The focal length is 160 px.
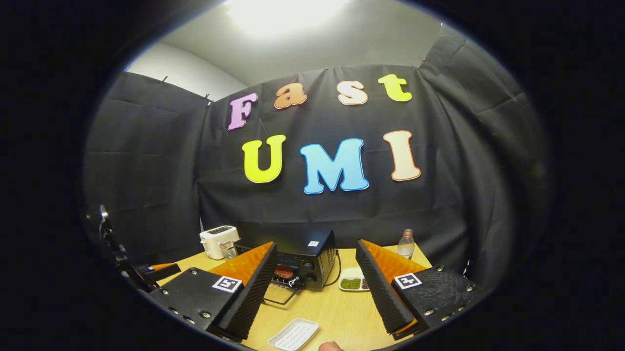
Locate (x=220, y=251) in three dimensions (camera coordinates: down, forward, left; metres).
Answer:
(0.453, 0.644, 0.502)

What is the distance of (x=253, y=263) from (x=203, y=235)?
0.799 meters

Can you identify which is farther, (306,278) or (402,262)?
(306,278)

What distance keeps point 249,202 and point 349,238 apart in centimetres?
67.7

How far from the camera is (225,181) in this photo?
100.9 cm

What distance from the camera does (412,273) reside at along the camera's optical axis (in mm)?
67

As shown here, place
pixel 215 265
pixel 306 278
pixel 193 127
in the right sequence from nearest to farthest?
pixel 306 278
pixel 215 265
pixel 193 127

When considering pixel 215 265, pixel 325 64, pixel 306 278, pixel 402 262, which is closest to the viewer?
pixel 402 262

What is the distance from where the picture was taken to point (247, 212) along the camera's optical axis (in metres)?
0.964

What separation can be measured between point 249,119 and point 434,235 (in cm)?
150.4

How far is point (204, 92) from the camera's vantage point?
4.751 ft

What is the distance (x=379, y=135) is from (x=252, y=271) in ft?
3.033

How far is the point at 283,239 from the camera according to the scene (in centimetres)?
54.3

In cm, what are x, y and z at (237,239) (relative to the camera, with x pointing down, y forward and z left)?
(41.8, 78.3, 45.9)

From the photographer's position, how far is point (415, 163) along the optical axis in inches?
29.67

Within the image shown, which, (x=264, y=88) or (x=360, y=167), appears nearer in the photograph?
(x=360, y=167)

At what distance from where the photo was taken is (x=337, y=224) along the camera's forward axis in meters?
0.831

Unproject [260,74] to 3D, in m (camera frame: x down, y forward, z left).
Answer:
(-2.086, 2.079, 0.955)

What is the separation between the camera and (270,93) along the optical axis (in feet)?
3.316

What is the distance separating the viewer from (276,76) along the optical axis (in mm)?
2187

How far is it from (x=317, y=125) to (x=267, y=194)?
57.8cm

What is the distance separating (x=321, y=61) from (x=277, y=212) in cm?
252.0

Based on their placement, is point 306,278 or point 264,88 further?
point 264,88
